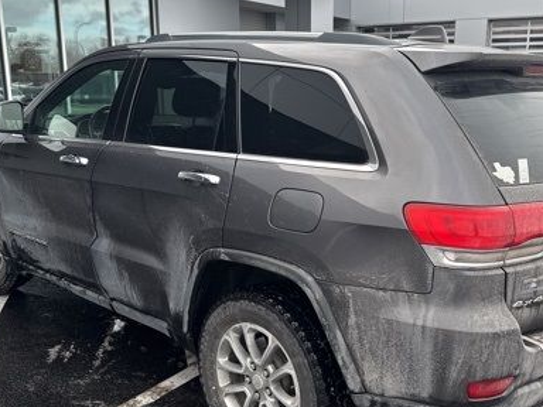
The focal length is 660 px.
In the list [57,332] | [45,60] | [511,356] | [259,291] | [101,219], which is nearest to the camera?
[511,356]

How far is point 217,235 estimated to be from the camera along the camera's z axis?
2889 millimetres

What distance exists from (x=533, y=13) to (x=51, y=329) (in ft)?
73.7

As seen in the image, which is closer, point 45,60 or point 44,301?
point 44,301

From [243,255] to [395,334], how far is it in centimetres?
75

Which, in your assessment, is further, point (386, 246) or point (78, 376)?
point (78, 376)

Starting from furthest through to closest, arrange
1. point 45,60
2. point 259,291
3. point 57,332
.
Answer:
point 45,60
point 57,332
point 259,291

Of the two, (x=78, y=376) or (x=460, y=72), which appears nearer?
(x=460, y=72)

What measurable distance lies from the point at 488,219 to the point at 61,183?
2.58 metres

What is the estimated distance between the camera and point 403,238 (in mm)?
2309

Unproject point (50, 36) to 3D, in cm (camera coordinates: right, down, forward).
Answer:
(-376, -284, 1151)

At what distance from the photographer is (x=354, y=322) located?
244 centimetres

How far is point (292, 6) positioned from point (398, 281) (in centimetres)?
1405

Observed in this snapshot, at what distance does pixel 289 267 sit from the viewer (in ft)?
8.55

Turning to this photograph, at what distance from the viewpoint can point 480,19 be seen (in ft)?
78.0

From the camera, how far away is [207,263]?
9.69 ft

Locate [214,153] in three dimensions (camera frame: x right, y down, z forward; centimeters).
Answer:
(-26, -23, 301)

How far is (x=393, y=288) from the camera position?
234 cm

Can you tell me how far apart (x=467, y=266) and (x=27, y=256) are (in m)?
3.13

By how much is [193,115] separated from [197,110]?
0.03 metres

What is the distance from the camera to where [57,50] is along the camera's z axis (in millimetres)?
11628

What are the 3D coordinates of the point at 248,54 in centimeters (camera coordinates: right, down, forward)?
(-10, -68, 303)

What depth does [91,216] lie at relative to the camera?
3.69 meters
